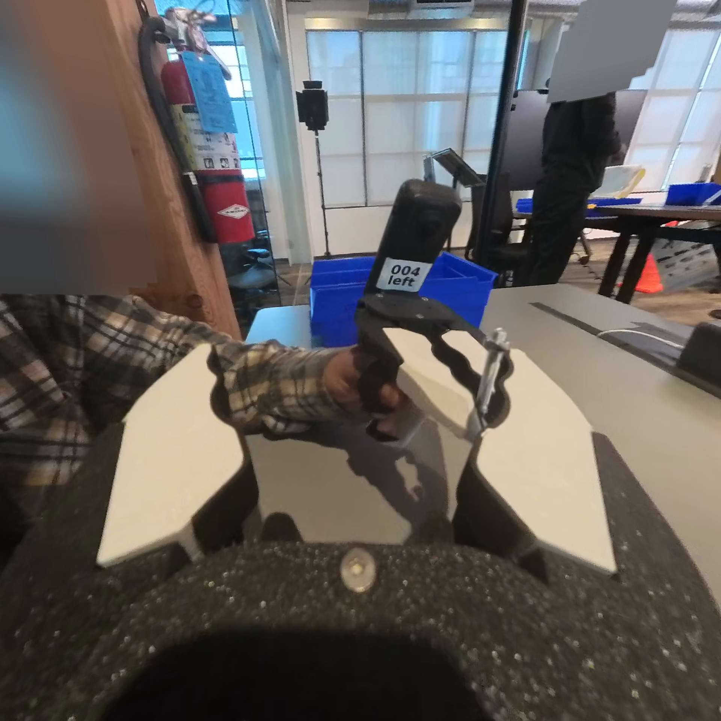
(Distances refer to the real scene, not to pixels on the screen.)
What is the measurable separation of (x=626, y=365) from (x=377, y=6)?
15.612ft

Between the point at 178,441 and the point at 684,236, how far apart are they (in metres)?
2.277

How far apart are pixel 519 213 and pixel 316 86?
2215mm

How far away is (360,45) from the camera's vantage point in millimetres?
3973

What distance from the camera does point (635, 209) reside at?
64.98 inches

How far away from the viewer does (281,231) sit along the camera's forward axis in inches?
176.21

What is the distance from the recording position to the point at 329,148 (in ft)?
14.644

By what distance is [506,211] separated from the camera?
255.8cm

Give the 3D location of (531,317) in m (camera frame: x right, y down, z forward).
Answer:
(0.327, -0.083, 0.580)

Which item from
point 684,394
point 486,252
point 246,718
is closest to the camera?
point 246,718

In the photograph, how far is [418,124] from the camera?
14.699ft

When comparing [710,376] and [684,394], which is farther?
[710,376]

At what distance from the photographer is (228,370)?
0.336 m

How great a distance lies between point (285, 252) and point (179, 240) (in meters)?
4.319

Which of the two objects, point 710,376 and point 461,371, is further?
point 710,376

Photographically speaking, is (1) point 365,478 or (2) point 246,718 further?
(1) point 365,478

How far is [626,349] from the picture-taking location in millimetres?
456

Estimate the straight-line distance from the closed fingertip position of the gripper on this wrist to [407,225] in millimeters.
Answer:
113

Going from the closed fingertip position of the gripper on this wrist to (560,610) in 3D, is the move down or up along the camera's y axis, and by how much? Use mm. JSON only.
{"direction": "down", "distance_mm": 47}

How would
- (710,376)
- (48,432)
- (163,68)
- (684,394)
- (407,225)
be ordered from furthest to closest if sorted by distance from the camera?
(163,68) → (710,376) → (684,394) → (48,432) → (407,225)

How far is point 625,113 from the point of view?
349.3cm

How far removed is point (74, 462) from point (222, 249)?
246.6 centimetres

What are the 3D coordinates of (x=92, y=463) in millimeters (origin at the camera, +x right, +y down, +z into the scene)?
(-62, 24, 70)

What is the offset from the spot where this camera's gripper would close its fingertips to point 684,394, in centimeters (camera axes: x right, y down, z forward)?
(38.2, 4.9, 21.3)

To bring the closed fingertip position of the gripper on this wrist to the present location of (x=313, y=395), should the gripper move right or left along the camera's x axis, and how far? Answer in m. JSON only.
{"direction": "left", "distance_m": 0.042}

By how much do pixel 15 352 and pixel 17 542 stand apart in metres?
0.138

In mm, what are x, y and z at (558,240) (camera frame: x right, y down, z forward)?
(1221, -736, 1862)
